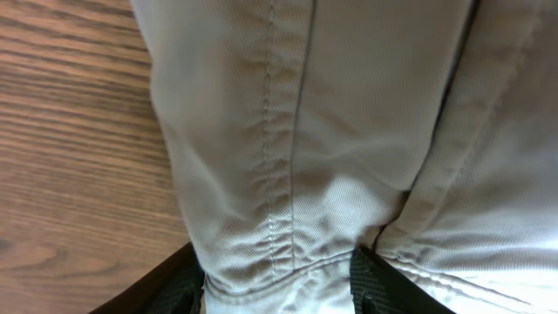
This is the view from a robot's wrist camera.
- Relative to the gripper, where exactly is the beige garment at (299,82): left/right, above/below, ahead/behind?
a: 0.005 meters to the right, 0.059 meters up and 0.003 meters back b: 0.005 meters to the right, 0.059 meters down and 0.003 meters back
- a
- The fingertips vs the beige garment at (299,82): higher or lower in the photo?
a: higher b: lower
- b
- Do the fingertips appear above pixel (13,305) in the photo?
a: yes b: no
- a
